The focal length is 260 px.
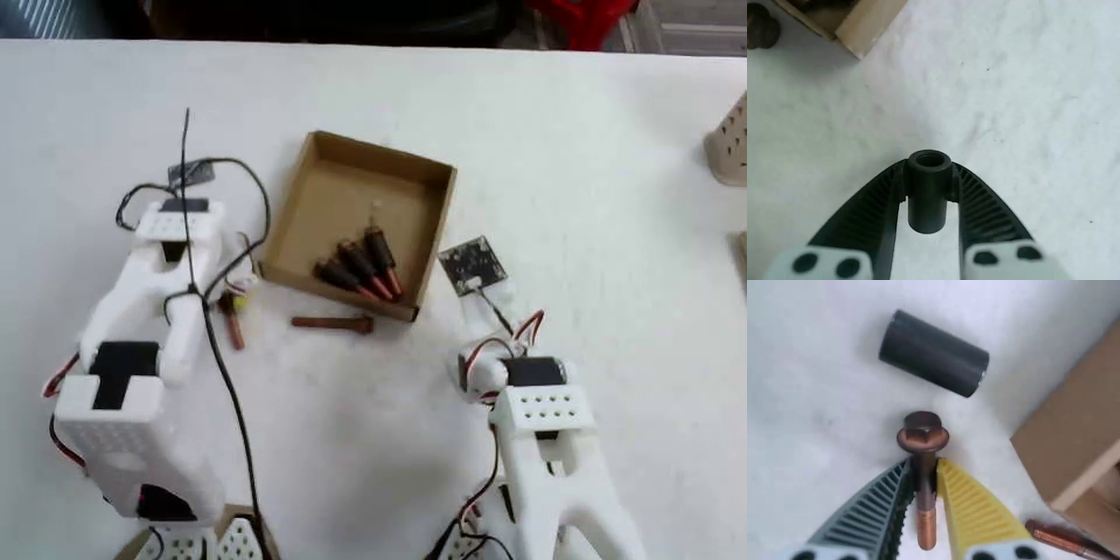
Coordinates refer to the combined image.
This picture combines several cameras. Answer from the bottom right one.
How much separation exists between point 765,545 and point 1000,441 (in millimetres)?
139

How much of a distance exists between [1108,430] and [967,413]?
0.167ft

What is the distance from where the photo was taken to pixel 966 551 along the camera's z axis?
7.9 cm

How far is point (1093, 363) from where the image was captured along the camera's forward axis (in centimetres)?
9.8

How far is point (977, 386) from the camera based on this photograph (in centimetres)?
9.3

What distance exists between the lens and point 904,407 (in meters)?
0.111

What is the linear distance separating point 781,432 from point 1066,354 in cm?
12.3

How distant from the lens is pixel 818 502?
132 millimetres

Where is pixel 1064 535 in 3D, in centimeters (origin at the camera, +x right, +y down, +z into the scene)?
(6.7, 5.9, 13.6)

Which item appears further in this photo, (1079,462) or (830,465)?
(830,465)

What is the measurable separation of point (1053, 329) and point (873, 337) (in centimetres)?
6.7

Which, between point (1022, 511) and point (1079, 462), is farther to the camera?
point (1022, 511)

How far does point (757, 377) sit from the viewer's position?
106mm

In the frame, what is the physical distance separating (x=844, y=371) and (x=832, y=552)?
0.065 metres

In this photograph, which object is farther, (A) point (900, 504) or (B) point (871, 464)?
(B) point (871, 464)

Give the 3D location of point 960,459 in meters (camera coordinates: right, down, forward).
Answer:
(0.012, 0.018, 0.121)

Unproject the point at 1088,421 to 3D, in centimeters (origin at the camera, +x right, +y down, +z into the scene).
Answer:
(5.1, 0.0, 8.7)

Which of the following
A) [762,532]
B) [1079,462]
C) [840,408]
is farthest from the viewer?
[762,532]

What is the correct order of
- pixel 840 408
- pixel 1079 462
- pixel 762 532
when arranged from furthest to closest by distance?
1. pixel 762 532
2. pixel 840 408
3. pixel 1079 462

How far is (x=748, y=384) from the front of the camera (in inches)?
4.22

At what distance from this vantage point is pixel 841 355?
102 mm

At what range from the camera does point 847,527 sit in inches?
3.33

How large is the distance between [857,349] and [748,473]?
0.082 meters
